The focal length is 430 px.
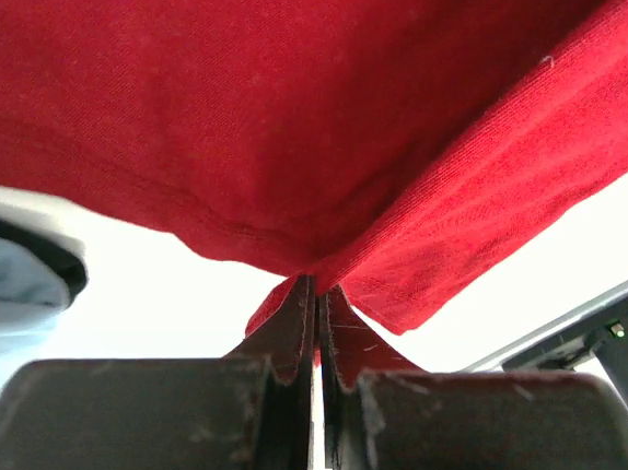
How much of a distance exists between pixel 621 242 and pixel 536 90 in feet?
0.579

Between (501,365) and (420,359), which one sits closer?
(420,359)

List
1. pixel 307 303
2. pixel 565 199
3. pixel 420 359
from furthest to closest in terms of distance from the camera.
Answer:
pixel 420 359 → pixel 565 199 → pixel 307 303

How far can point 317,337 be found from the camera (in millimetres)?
96

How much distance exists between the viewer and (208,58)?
0.126m

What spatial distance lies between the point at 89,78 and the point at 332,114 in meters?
0.076

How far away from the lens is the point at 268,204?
170 millimetres

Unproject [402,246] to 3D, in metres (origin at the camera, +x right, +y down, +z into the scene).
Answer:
(0.039, 0.005, 0.189)

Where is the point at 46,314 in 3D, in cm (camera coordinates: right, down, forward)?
(-8.7, 2.6, 13.8)

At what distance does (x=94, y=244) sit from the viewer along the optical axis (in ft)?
0.572

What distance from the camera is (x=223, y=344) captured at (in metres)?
0.261

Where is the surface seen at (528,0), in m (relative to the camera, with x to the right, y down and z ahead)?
(0.065, -0.071, 0.127)

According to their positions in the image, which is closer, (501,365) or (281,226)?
(281,226)

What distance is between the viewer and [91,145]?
139 mm

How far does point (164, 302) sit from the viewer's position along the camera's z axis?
0.705 ft

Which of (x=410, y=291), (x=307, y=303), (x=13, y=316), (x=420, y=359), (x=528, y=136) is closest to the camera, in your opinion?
(x=307, y=303)

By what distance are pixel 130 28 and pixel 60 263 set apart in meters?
0.095

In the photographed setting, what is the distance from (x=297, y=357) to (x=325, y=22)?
9.6cm

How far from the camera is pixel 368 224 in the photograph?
168 millimetres

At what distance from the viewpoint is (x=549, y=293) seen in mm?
288

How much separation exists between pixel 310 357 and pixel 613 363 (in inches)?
13.06

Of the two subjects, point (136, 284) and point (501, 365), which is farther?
point (501, 365)

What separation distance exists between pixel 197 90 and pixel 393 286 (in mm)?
141
